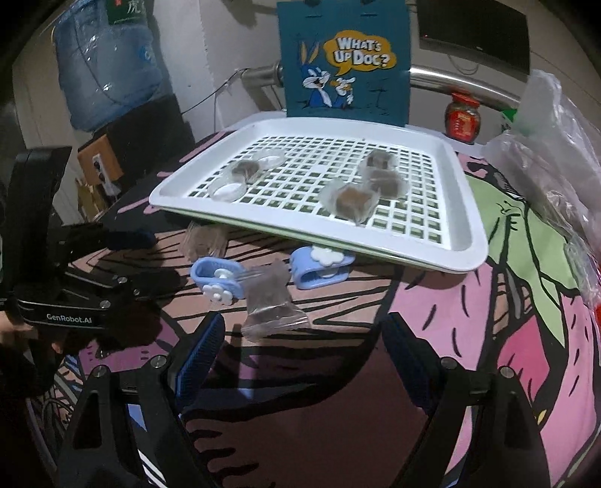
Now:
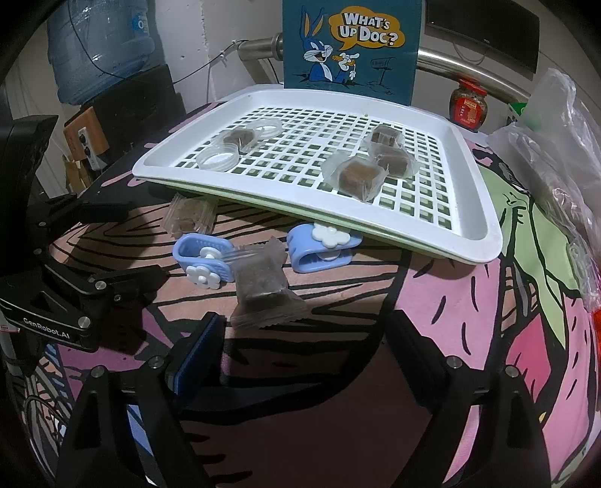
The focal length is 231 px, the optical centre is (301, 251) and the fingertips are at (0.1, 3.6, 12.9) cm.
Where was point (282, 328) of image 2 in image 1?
[286, 337]
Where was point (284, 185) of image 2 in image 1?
[286, 213]
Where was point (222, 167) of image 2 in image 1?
[231, 196]
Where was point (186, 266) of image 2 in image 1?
[202, 285]
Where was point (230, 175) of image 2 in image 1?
[238, 205]
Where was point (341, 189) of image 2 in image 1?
[338, 213]
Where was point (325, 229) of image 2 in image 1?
[322, 250]
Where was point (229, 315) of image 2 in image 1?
[240, 326]
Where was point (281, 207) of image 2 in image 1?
[283, 232]
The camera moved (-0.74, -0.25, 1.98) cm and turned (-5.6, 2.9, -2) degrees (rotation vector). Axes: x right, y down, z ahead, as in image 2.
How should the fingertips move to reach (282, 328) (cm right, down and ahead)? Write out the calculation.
In image 1: (286, 337)
Lens distortion: small
Corrected for the turn = (286, 337) rotated by (5.6, -2.9, 2) degrees = (272, 312)
Parallax in y = 312 - 328 = -16 px
Pixels from centre = 312 - 251 = 61 px
Depth = (focal length * move down - pixels from centre * move ahead) / parallax = (231 * (-0.25) - 61 * 1.98) / (-16) = (-57.75 - 120.78) / (-16) = -178.53 / (-16) = 11.2 cm
Right of the camera ~ -1.0 cm
Down from the camera ~ 3.9 cm
Offset = (right, down, depth) - fingertips = (-1.0, 3.9, 11.2) - (0.1, 3.6, 12.9) = (-1.1, 0.3, -1.7) cm
Between the fingers? yes
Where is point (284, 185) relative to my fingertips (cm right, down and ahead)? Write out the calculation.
In image 1: (286, 213)
Lens distortion: too large to triangulate
Depth ~ 13.0 cm
Right of the camera = (x - centre x) * depth / focal length = (284 - 301) * 13.0 / 231 = -1.0 cm
Down from the camera = (y - centre y) * depth / focal length = (185 - 251) * 13.0 / 231 = -3.7 cm
Offset = (right, down, depth) - fingertips = (-1.0, -3.7, 13.0) - (0.1, 3.6, 12.9) = (-1.1, -7.3, 0.1) cm
Between the fingers? no
